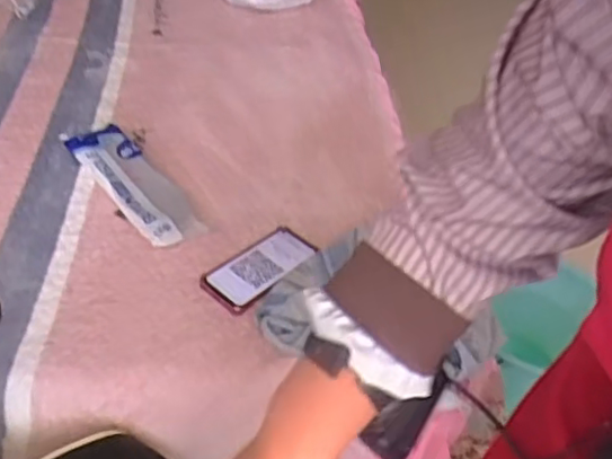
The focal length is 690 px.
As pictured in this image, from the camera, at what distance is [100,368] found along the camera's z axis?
82.4cm

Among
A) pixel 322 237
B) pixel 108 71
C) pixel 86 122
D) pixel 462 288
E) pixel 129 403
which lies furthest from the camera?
pixel 108 71

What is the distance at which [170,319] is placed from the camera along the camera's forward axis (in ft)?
2.922

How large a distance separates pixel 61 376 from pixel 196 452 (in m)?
0.184

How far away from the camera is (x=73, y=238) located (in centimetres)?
99.5

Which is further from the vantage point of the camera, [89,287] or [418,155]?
[89,287]

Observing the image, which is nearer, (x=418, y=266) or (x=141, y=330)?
(x=418, y=266)

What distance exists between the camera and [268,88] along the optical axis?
4.572 feet

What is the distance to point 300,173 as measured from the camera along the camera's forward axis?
3.830ft

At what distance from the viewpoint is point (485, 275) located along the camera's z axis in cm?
41.4

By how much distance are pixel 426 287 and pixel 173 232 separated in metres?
0.622

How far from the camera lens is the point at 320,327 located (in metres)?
0.431

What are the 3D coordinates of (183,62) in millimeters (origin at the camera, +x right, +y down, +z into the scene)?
(-261, -354, 1441)

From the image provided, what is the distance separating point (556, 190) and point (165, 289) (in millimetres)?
665

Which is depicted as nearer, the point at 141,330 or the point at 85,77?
the point at 141,330

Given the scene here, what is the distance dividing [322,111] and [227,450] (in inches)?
28.32

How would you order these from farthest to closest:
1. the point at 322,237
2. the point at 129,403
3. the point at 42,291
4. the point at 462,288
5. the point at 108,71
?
1. the point at 108,71
2. the point at 322,237
3. the point at 42,291
4. the point at 129,403
5. the point at 462,288

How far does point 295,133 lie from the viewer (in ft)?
4.201

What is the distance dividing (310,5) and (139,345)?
1.111 m

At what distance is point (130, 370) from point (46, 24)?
3.324 feet

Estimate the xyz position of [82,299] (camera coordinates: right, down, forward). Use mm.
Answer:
(-291, 90, 902)

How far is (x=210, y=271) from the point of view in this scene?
95.6 centimetres

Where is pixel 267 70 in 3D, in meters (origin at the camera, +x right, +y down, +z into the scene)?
(-0.082, -0.339, 1.453)
